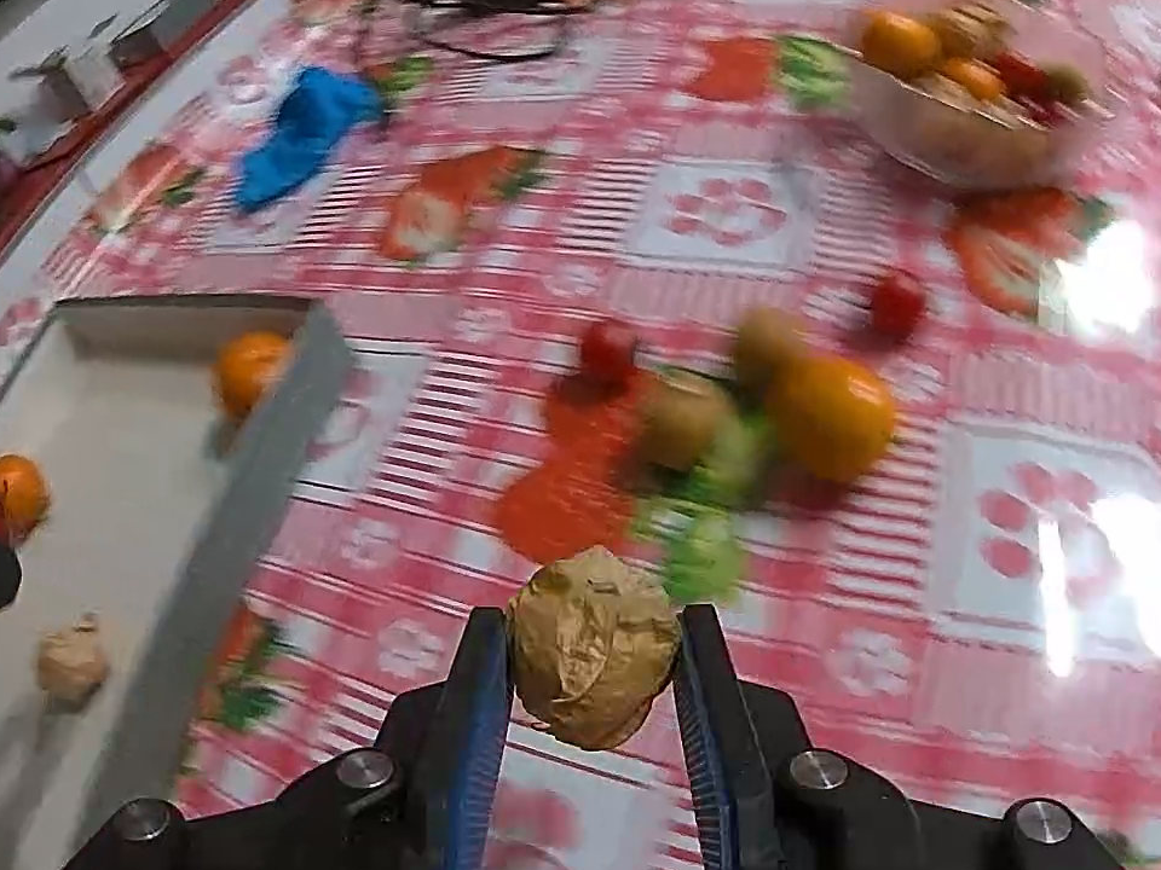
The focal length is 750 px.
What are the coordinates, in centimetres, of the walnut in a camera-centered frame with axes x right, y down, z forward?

[0.0, 3.4, 10.6]

